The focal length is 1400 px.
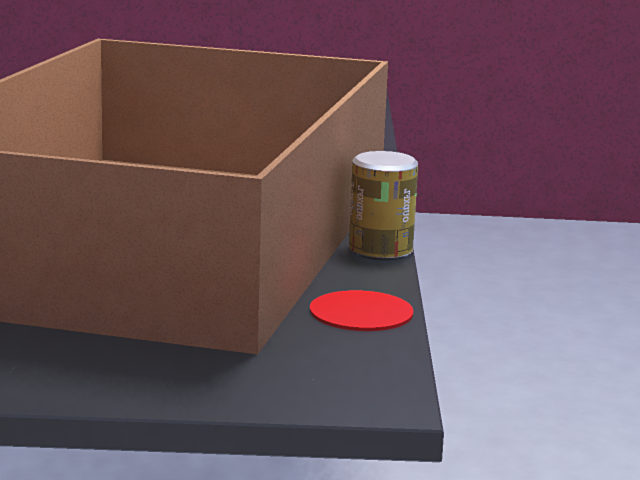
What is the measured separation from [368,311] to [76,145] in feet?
1.97

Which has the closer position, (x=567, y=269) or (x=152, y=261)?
(x=152, y=261)

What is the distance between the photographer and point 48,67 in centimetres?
173.3

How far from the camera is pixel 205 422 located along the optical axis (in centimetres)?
116.9

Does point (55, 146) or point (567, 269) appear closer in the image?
point (55, 146)

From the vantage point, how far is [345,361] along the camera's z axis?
51.22 inches

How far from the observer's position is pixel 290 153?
1352 mm

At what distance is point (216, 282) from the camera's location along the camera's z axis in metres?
1.30

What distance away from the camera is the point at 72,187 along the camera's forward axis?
1.30 m

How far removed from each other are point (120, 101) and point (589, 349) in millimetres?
1794

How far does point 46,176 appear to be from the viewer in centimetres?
130.7

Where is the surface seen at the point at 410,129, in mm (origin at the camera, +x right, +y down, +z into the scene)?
(280, -342, 4335)

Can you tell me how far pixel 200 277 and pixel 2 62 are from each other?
320.9 cm

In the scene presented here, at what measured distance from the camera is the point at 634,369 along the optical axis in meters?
3.27

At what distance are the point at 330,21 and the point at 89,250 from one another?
3012 millimetres

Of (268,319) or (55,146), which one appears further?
(55,146)

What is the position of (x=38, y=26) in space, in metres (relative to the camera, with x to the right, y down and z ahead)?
(-0.862, -0.654, 4.293)

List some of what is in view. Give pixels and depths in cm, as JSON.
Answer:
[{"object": "can", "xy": [383, 205], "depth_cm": 155.8}]
